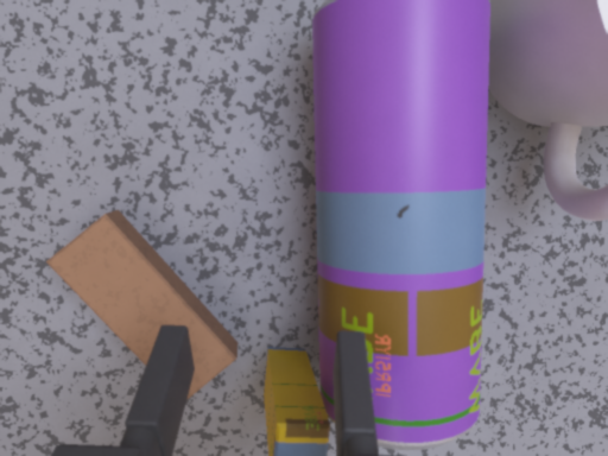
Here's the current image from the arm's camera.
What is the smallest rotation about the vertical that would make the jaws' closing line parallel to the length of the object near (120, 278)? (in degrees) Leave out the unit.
49

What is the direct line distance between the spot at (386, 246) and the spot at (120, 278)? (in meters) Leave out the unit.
0.09

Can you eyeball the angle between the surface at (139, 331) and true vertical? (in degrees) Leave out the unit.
90

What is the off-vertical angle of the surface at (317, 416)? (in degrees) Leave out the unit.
0

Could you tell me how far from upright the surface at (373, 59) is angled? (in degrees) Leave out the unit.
57

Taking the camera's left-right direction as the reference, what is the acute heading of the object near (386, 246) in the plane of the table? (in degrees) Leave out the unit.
89

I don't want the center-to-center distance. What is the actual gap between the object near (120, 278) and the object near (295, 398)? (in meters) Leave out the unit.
0.01

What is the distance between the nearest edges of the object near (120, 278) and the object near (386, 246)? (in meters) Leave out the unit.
0.03

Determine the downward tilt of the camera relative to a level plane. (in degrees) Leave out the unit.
80

